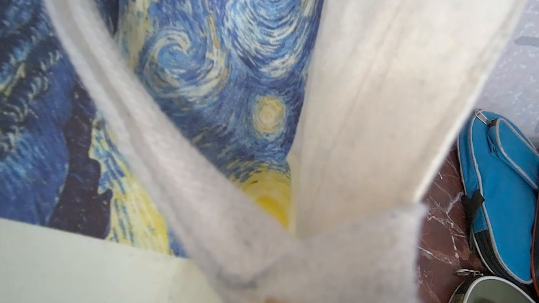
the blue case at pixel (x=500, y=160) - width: 11 cm.
